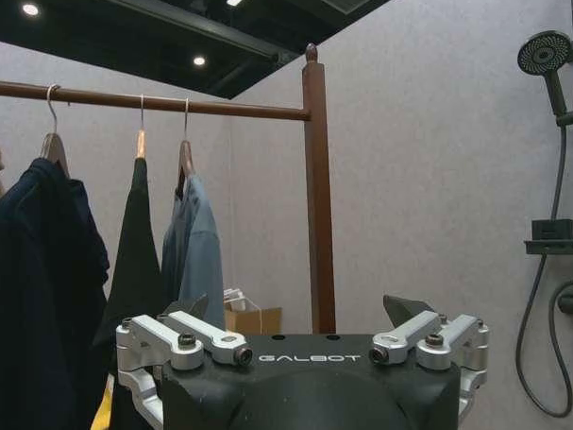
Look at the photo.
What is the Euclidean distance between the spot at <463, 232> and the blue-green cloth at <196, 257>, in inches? 45.1
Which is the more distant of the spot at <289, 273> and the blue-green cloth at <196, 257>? spot at <289, 273>
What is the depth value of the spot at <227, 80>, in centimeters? 563.4
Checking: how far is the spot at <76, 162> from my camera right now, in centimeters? 205.8
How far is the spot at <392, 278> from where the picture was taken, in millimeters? 1576
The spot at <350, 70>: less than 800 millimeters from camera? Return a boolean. False
